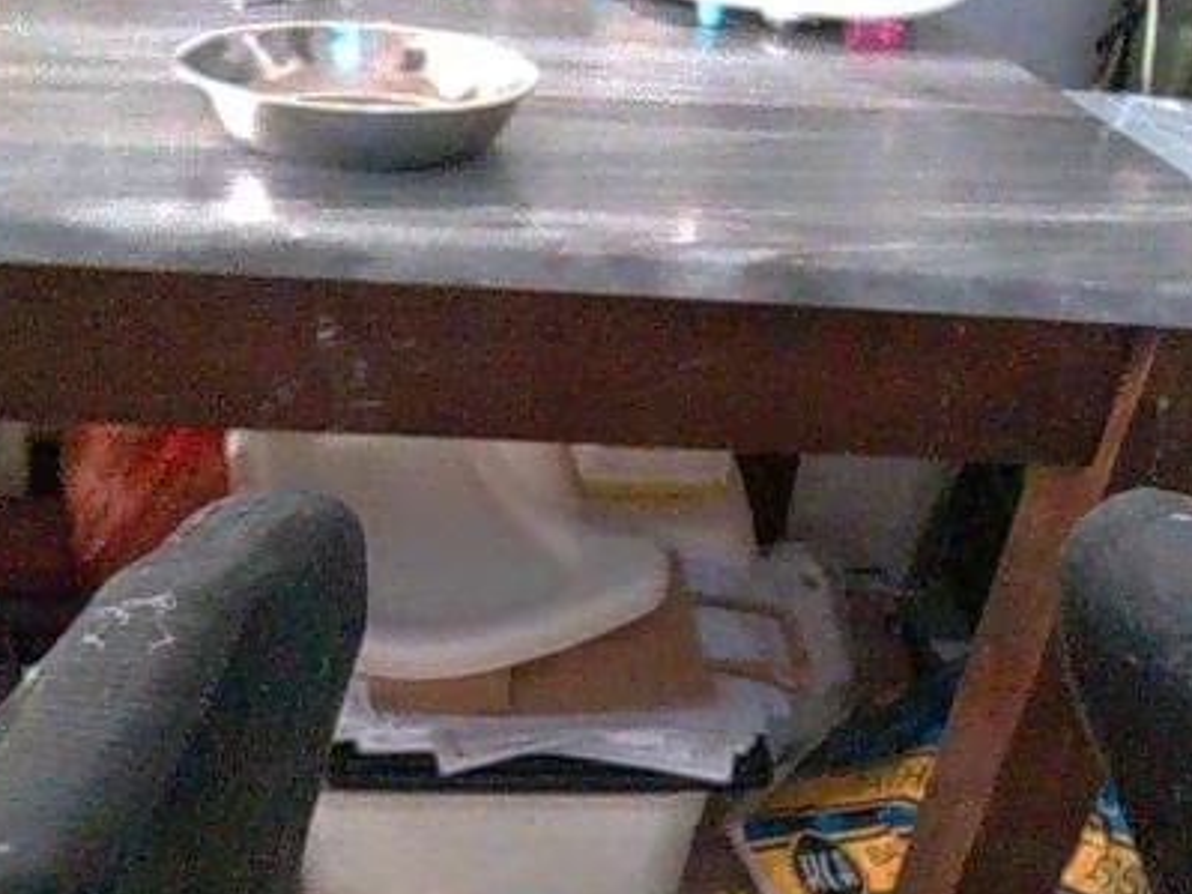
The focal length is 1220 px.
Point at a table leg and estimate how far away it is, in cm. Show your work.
Pixel: (1020, 775)
Edges: (948, 727), (1093, 790)
Apparent span = √((1093 - 948)² + (790 - 727)²) = 158 px
True span ≈ 7.8 cm
Depth = focal length · true span / apparent span = 1220 · 7.8 / 158 = 60.2 cm
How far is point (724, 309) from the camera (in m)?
0.441
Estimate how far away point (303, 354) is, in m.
0.438
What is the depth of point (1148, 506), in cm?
9.6
